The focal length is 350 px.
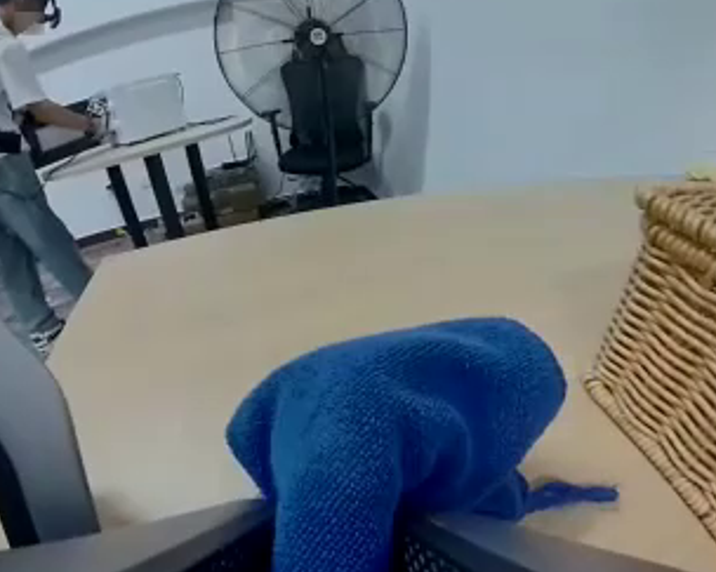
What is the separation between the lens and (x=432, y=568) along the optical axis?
6.7 centimetres

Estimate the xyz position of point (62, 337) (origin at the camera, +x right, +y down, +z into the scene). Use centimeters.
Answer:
(-23.0, 3.5, 22.6)

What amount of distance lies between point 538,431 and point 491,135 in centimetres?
135.0

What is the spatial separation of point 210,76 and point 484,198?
2.517 meters

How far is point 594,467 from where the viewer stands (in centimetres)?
12.6

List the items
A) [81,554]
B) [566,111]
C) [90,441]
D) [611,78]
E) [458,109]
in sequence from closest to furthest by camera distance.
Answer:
[81,554], [90,441], [611,78], [566,111], [458,109]

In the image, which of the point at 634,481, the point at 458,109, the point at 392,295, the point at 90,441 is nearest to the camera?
the point at 634,481

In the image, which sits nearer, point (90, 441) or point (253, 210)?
point (90, 441)

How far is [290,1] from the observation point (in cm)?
147.9

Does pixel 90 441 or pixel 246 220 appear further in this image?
pixel 246 220

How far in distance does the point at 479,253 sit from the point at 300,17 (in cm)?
182.8

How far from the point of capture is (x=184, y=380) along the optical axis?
0.601 feet

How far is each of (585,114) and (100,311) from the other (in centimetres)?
110.4

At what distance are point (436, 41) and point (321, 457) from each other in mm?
1742

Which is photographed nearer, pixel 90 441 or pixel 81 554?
pixel 81 554

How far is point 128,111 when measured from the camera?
3.974 ft

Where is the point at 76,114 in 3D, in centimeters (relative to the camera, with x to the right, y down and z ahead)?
(-129.9, -84.9, 134.2)

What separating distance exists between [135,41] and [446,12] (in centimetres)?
197.3

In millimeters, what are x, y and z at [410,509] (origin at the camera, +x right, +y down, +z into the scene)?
(15, 60, 85)

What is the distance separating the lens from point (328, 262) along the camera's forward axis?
0.284m

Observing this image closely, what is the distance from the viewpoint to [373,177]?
2.494 m

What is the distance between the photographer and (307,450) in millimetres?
85

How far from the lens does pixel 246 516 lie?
0.261 ft
